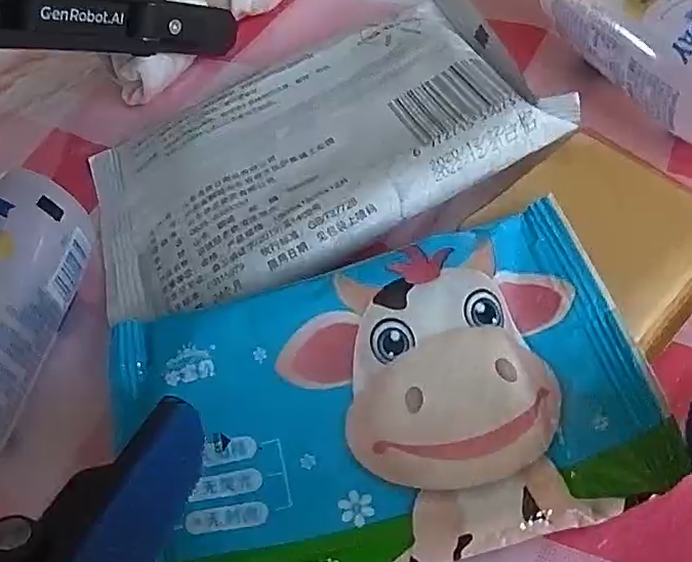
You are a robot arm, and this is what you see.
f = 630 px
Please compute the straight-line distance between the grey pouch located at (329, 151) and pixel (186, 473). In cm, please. approx. 9.7 cm
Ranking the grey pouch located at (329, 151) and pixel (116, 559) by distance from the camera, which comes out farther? the grey pouch located at (329, 151)
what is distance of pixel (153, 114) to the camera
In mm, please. approx. 224 mm
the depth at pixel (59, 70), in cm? approx. 26.1 cm
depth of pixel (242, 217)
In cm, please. approx. 16.7 cm
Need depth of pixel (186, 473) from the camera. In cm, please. approx. 11.0 cm
